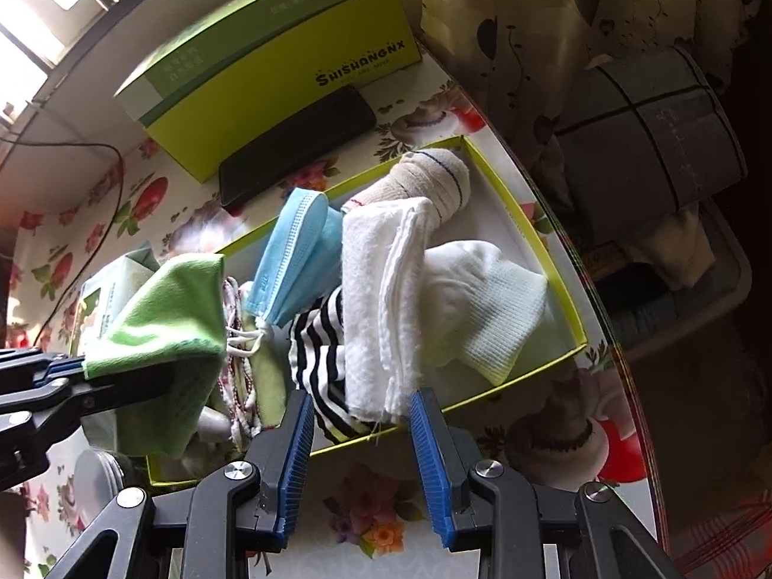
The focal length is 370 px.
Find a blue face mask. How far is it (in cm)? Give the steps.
Pixel: (299, 267)
Opposite edges: (278, 325), (327, 201)
Size in the image = √((327 - 278)² + (325 - 201)²) = 133 px
Physical size ≈ 7.8 cm
Depth = focal length · physical size / size in the image = 370 · 7.8 / 133 = 21.7 cm
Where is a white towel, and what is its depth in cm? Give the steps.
Pixel: (384, 235)
Opposite edges: (371, 420), (391, 201)
Size in the image = √((391 - 371)² + (420 - 201)²) = 220 px
Physical size ≈ 10.3 cm
Depth = focal length · physical size / size in the image = 370 · 10.3 / 220 = 17.3 cm
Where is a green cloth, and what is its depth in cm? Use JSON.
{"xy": [173, 318], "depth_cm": 13.8}
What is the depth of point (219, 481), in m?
0.073
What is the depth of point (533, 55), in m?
0.280
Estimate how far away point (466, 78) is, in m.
0.311
